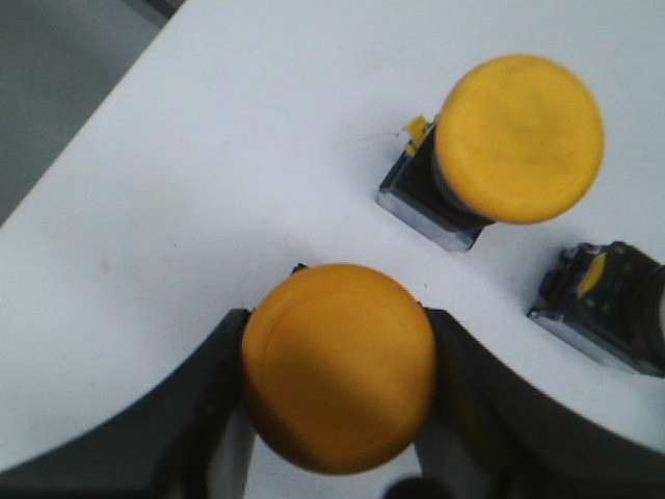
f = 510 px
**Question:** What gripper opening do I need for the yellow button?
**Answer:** 3.8 cm

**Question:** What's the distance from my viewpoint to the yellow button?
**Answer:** 9.9 cm

